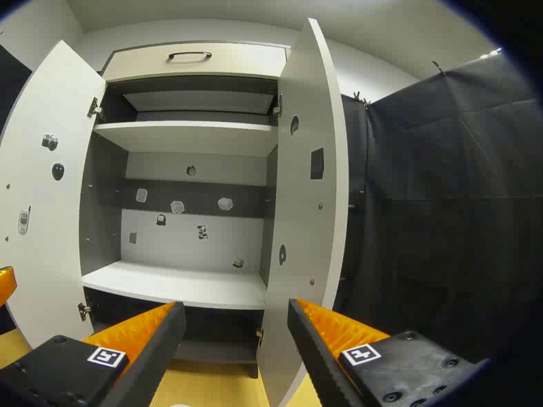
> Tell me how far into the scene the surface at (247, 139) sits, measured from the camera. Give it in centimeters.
about 56.9 cm
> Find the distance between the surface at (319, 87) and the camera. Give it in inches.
about 10.2 in
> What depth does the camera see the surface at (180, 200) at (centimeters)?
about 70.1 cm
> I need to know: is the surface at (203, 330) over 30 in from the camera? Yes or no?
no
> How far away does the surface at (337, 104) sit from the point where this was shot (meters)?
about 0.232 m
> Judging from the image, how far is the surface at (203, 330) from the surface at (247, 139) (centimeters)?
about 64.2 cm
